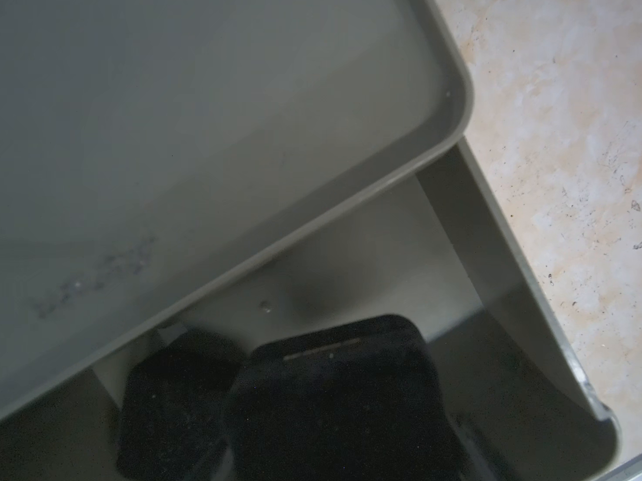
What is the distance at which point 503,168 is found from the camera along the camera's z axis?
270 mm

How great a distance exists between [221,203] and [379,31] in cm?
5.9

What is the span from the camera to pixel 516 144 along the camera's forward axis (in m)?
0.27

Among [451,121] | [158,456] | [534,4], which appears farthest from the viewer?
[534,4]

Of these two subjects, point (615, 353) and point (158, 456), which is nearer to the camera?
point (158, 456)

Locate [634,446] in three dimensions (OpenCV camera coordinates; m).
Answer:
(0.330, 0.203, 0.270)

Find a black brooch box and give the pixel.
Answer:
[337,405]

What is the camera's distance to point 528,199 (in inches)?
10.58

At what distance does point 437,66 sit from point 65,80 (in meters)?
0.10

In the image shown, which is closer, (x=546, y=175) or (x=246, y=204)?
(x=246, y=204)

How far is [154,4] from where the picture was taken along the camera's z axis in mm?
83

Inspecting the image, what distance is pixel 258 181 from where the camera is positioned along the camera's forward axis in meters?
0.08

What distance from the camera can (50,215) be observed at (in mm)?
90

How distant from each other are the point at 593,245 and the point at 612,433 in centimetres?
25.5

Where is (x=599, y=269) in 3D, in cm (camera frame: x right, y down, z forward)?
(27.6, 2.6, 26.5)

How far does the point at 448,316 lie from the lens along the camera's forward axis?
0.15 metres

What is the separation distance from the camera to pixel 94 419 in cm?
14.5

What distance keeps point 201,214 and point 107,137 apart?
32mm
